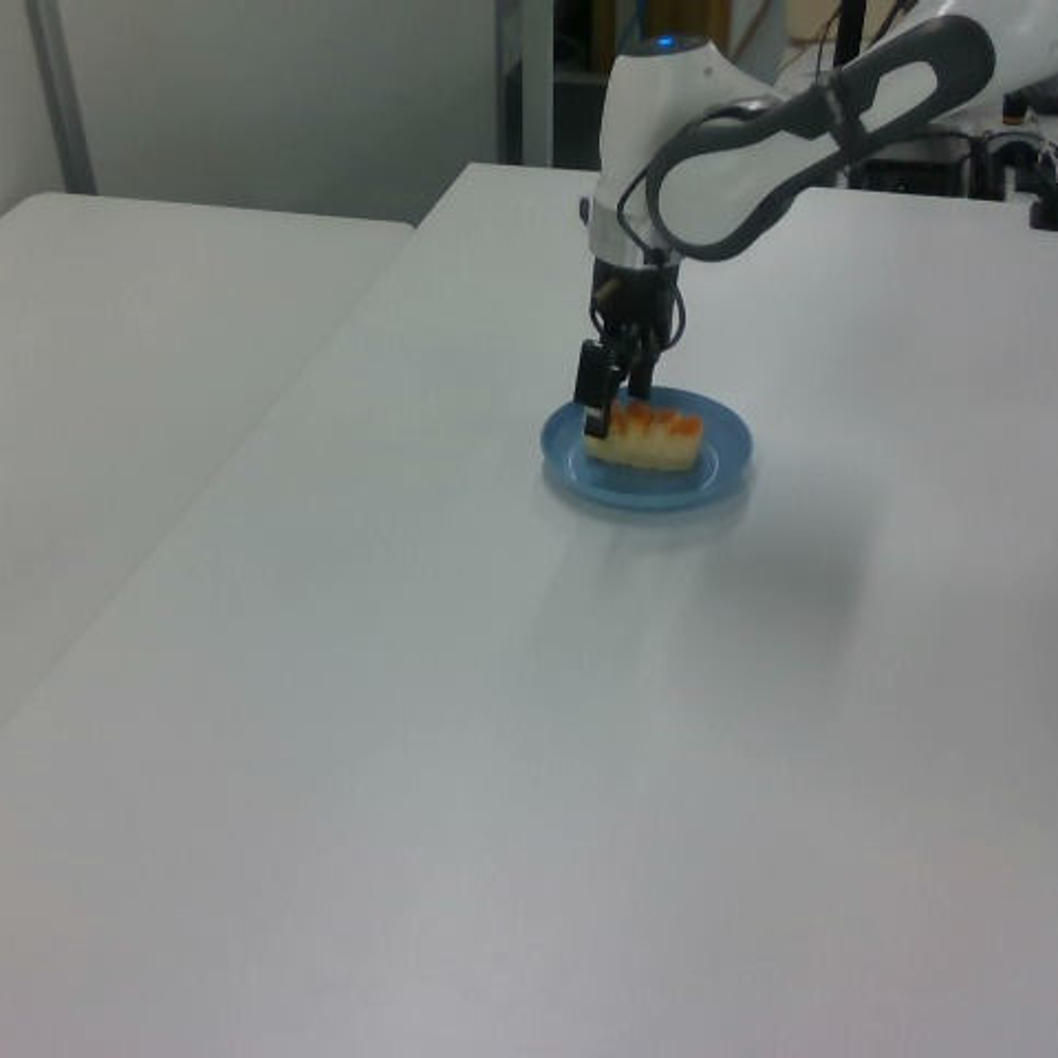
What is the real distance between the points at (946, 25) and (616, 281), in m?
0.35
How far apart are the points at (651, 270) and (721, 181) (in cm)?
20.1
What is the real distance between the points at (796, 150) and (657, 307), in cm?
24.1
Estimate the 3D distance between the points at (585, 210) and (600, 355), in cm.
14.1
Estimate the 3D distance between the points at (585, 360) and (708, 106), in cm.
23.4
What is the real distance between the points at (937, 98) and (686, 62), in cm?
21.4
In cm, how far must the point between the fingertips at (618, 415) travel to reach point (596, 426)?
5.9
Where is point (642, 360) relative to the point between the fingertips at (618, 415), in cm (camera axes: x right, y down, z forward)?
2.5, -5.3, 0.8
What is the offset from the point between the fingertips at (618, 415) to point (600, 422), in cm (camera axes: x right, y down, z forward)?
-2.5, 1.1, -5.5
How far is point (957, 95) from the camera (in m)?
0.90
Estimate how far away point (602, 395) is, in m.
1.19
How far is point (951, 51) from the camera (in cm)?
88.9
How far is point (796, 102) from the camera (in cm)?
94.4
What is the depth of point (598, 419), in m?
1.22
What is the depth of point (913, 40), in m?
0.90
